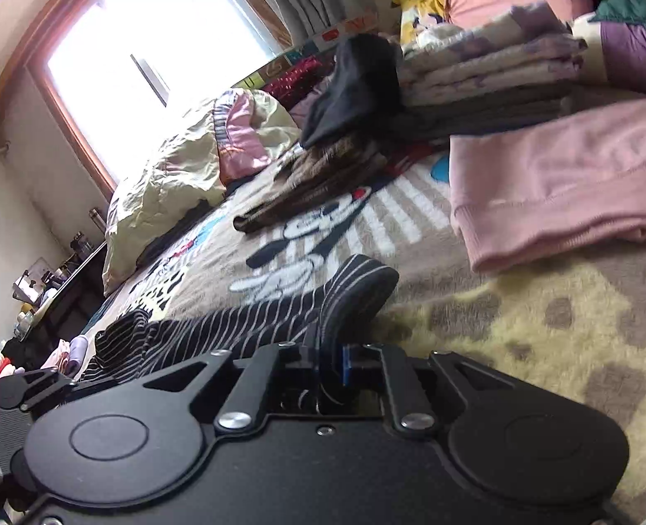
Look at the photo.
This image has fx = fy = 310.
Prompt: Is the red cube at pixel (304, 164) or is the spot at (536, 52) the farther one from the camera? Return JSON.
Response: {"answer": null}

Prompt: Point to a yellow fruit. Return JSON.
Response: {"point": null}

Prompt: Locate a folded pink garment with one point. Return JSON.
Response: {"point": [553, 179]}

